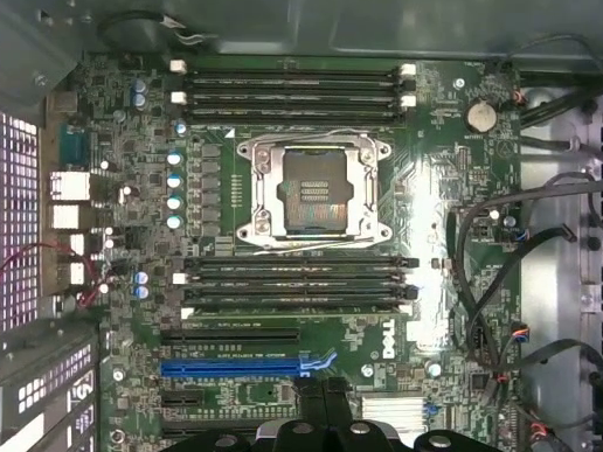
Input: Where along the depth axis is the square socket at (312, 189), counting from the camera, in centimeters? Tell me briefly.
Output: Its depth is about 31 cm.
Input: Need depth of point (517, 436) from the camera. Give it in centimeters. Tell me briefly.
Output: That's 32 cm.
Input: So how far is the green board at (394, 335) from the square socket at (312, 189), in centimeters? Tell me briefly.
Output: About 11 cm, straight-line.
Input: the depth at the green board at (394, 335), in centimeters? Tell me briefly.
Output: 32 cm.
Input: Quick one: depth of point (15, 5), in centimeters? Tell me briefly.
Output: Estimated at 19 cm.
